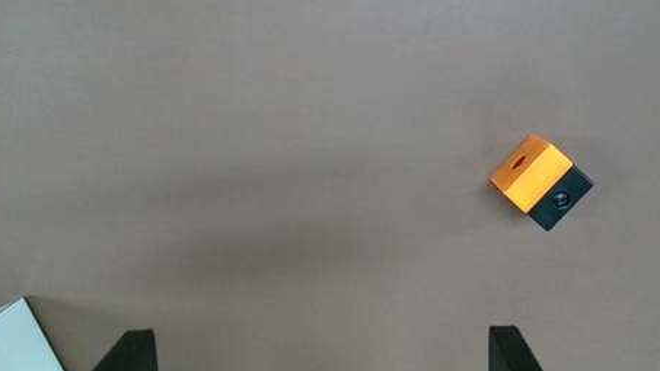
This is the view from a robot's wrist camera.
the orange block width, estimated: 7.0 cm
